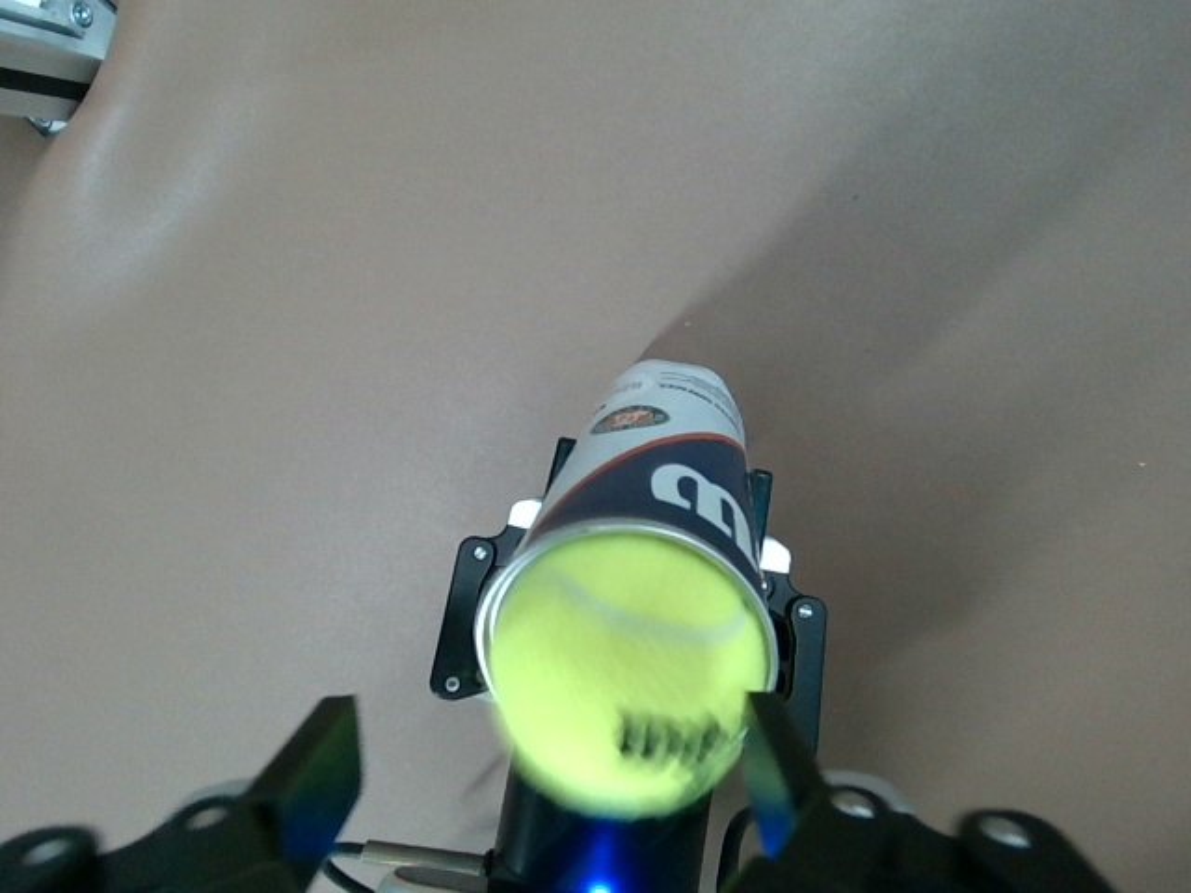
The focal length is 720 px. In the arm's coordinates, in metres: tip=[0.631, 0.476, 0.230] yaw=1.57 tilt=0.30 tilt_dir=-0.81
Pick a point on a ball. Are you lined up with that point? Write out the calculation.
Ball: pixel (626, 642)
Where the gripper would land: (552, 711)
Offset right in the image ≈ 0.017 m
Offset up in the image ≈ 0.022 m
Image right, in the arm's axes = (cos(yaw), sin(yaw)) = (cos(1.57), sin(1.57)) = (0.001, 1.000)
Image up, in the arm's axes = (-sin(yaw), cos(yaw)) = (-1.000, 0.001)
Move = offset right × image right + offset up × image up = 0.017 × (0.001, 1.000) + 0.022 × (-1.000, 0.001) = (-0.022, 0.017) m
Target = tip + move = (0.631, 0.476) + (-0.022, 0.017) = (0.609, 0.493) m
Length of the move = √((-0.022)² + 0.017²) = 0.028 m
Lined up (within 0.02 m)? 0.028 ≥ 0.02, so no
